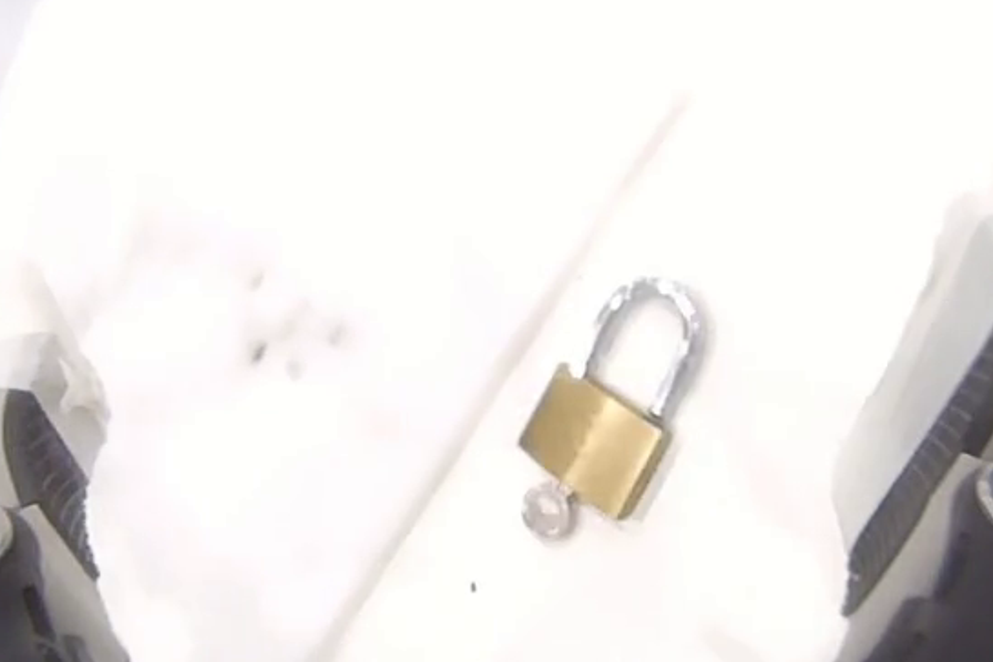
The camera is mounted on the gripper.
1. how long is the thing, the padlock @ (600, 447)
about 3.8 in
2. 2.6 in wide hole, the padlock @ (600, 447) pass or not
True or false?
true
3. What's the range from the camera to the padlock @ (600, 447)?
about 11.4 in
